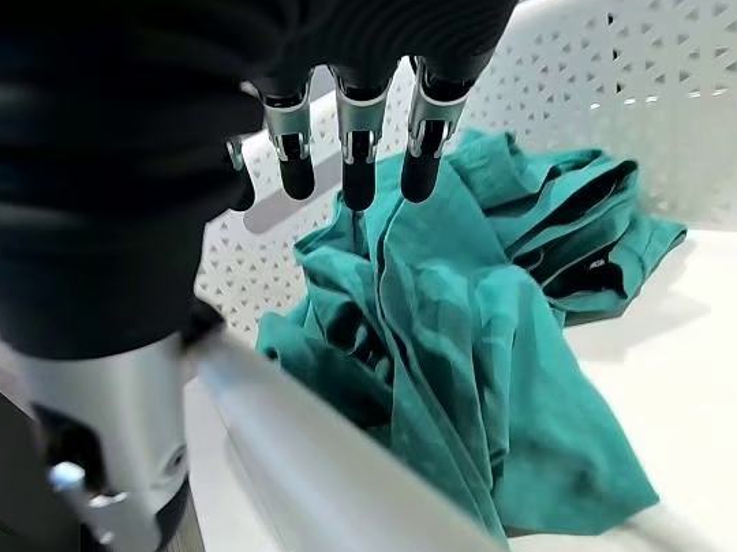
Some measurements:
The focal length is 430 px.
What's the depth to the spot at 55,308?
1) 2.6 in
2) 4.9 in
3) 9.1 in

1) 2.6 in

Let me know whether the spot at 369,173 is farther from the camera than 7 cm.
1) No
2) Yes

2) Yes

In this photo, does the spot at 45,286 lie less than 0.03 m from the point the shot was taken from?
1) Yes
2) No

2) No

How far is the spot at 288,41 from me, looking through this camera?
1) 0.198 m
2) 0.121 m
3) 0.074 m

3) 0.074 m

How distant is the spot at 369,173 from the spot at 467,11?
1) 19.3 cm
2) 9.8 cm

2) 9.8 cm

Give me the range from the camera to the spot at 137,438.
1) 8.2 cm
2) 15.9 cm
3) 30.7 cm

1) 8.2 cm

